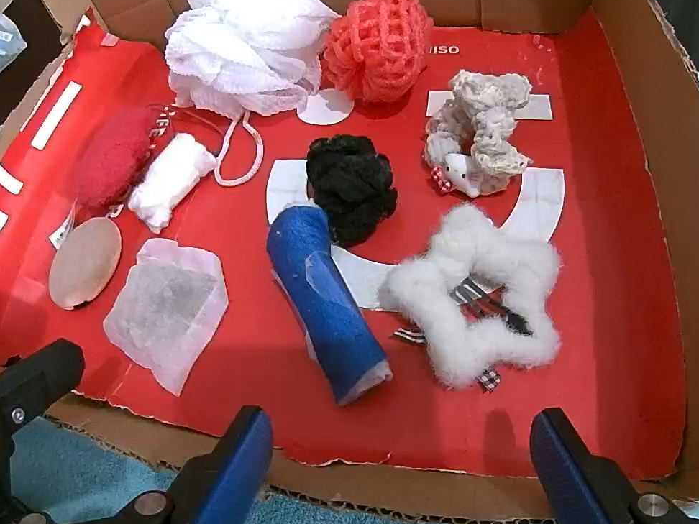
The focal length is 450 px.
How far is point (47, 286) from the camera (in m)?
0.20
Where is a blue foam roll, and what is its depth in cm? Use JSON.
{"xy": [339, 341], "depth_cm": 14.6}
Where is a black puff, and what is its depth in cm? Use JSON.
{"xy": [352, 179], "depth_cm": 15.8}
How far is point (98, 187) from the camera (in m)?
0.20
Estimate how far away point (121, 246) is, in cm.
20.0
